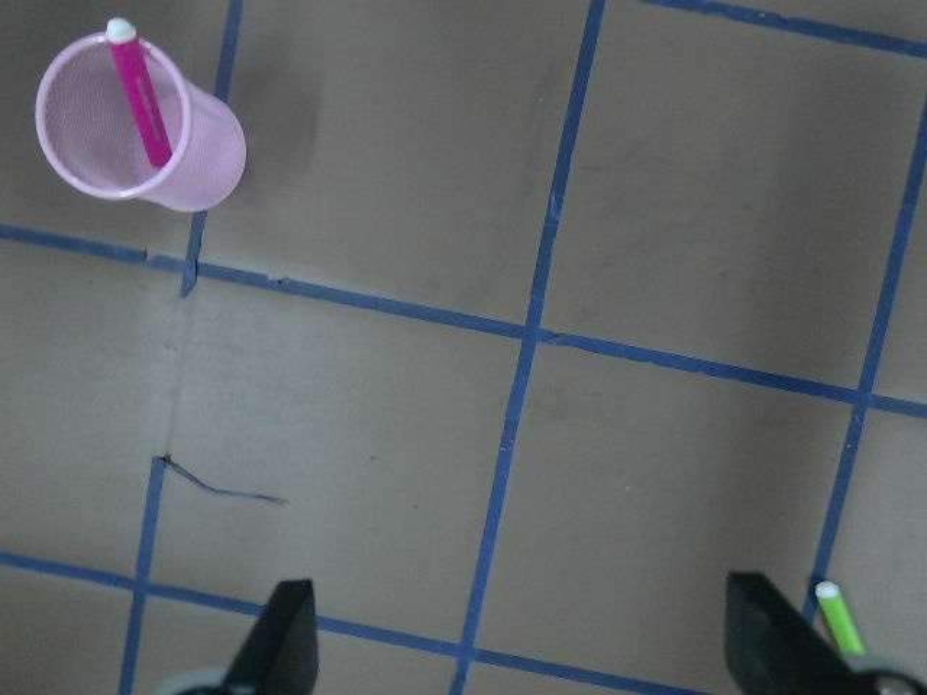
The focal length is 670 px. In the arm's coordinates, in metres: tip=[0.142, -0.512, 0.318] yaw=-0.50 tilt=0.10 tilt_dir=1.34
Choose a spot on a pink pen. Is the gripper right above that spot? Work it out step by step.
Pink pen: pixel (120, 32)
Spot straight below the gripper: (497, 419)
Offset right in the picture ≈ -0.191 m
Offset up in the picture ≈ 0.220 m
Picture right, in the arm's axes = (cos(yaw), sin(yaw)) = (cos(-0.50), sin(-0.50)) = (0.878, -0.479)
Picture up, in the arm's axes = (-sin(yaw), cos(yaw)) = (0.479, 0.878)
Move = offset right * picture right + offset up * picture up = -0.191 * (0.878, -0.479) + 0.220 * (0.479, 0.878) = (-0.062, 0.285) m
Target = tip + move = (0.142, -0.512) + (-0.062, 0.285) = (0.080, -0.227) m
Length of the move = sqrt((-0.062)^2 + 0.285^2) = 0.292 m
Lined up (within 0.02 m)? 0.292 >= 0.02, so no
